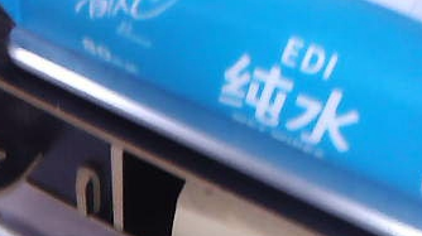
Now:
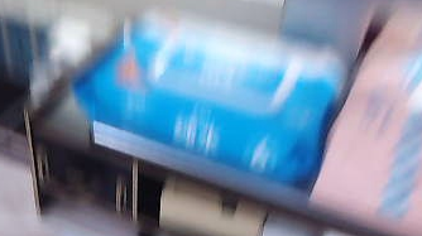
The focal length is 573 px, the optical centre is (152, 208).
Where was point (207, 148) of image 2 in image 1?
[318, 132]
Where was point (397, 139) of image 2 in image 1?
out of view
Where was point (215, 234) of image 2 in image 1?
out of view
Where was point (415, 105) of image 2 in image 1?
out of view
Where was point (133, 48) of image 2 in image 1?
out of view
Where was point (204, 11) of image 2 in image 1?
out of view
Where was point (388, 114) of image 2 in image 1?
out of view
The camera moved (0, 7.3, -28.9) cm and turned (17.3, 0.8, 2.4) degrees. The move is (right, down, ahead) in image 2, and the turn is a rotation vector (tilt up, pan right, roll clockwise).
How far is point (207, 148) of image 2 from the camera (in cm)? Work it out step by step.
In image 1: (318, 132)
Lens distortion: small
Without the rotation = (318, 132) rotated by (-17.3, -0.8, -2.4) degrees = (310, 300)
Disparity in y = 300 - 148 = 152 px
Pixels from centre = 300 - 208 = 92 px
Depth = (focal length × move down - pixels from centre × move ahead) / disparity = (573 × 7.3 - 92 × (-28.9)) / 152 = (4182.9 - (-2658.8)) / 152 = 6841.7 / 152 = 45.0 cm
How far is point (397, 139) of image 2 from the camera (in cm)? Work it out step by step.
In image 1: out of view, so can't triangulate
Depth ≈ 40.0 cm
